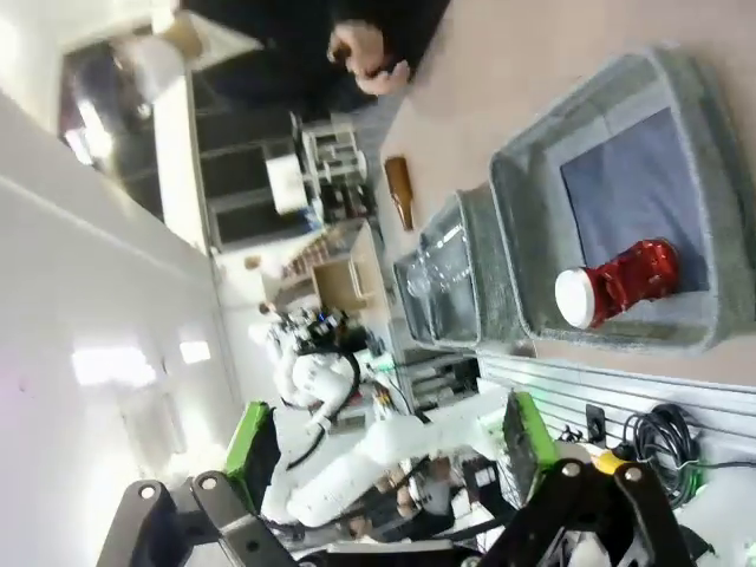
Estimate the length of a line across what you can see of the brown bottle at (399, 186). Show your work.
Real size ≈ 19.1 cm
Edges: (393, 158), (410, 230)
Size in pixels = √((410 − 393)² + (230 − 158)²) = 74 px
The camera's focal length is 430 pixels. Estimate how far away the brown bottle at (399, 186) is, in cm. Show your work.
Distance = focal length × real size / size in pixels = 430 × 19.1 / 74 = 111.0 cm
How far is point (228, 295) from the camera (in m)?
5.904
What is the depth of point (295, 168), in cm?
544.8
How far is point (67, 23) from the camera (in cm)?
323.5
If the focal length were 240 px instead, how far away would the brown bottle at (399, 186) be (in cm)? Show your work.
Distance = focal length × real size / size in pixels = 240 × 19.1 / 74 = 61.9 cm
